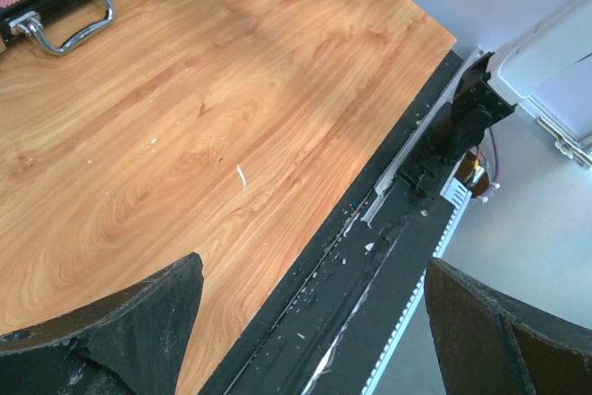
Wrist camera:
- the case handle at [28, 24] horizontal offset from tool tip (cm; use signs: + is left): +30.0
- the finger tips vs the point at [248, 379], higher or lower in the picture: higher
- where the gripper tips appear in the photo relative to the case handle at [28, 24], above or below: below
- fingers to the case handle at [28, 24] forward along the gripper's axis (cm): 32.7
